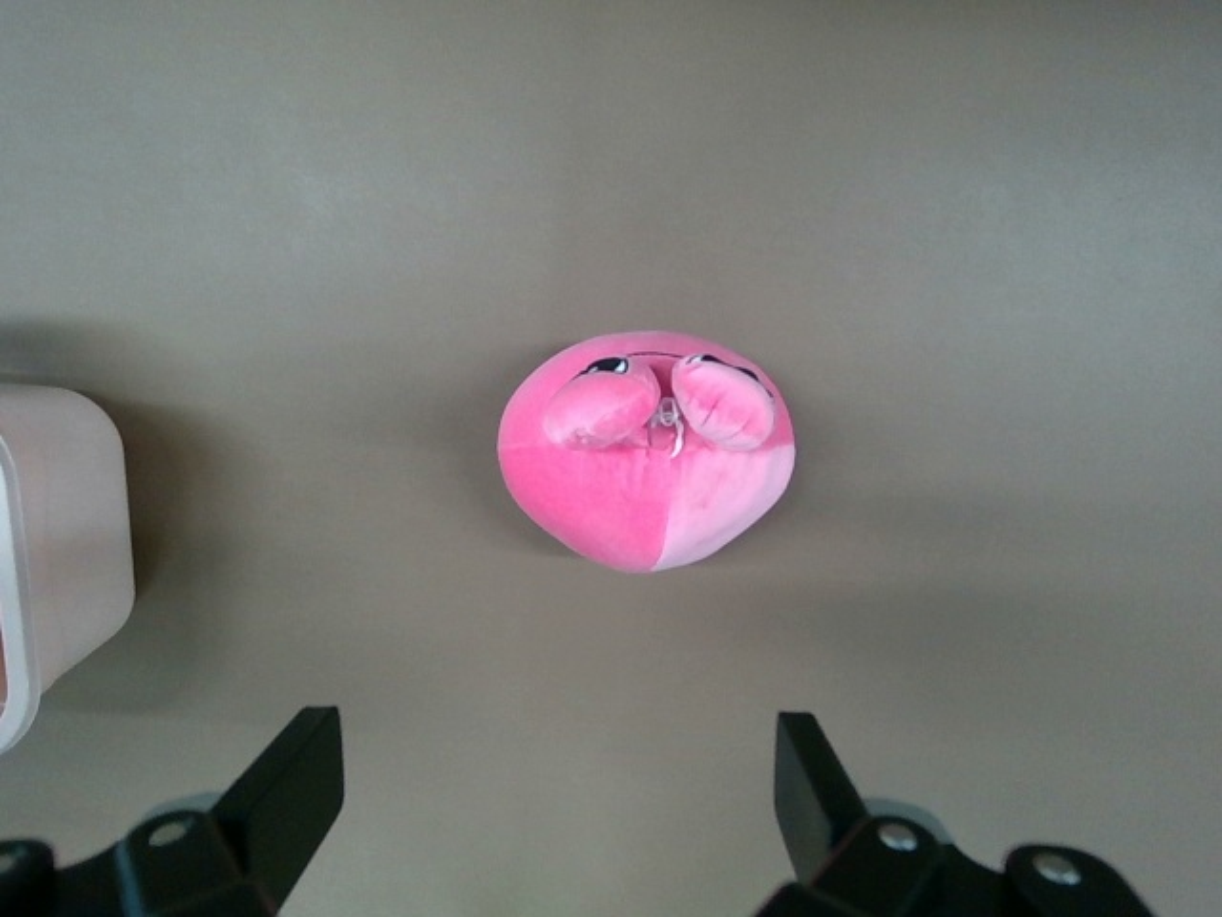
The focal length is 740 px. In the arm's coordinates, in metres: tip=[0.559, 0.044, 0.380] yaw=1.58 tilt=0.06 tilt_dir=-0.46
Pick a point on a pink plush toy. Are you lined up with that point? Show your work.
Pink plush toy: pixel (646, 440)
Going straight down, the gripper lands at: (602, 498)
Error right in the picture ~ 0.022 m
Error up in the picture ~ 0.035 m
Picture right, in the arm's axes = (cos(yaw), sin(yaw)) = (cos(1.58), sin(1.58)) = (-0.009, 1.000)
Picture up, in the arm's axes = (-sin(yaw), cos(yaw)) = (-1.000, -0.009)
Move = error right * picture right + error up * picture up = 0.022 * (-0.009, 1.000) + 0.035 * (-1.000, -0.009) = (-0.035, 0.022) m
Goal = tip + move = (0.559, 0.044) + (-0.035, 0.022) = (0.524, 0.066) m
Distance to move = sqrt((-0.035)**2 + 0.022**2) = 0.041 m
Lined up (within 0.02 m)? 0.041 >= 0.02, so no
